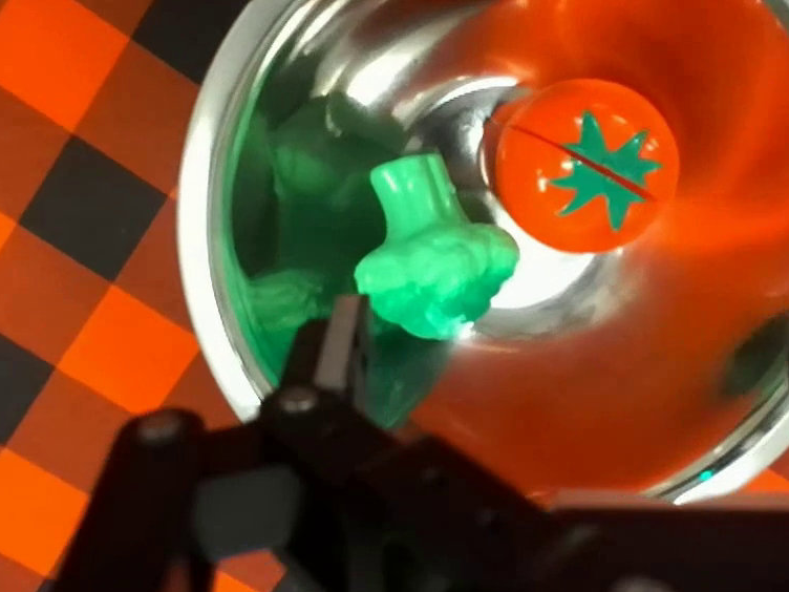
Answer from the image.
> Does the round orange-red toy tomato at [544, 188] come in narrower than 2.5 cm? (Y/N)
N
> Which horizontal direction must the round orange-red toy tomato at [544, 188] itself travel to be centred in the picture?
left
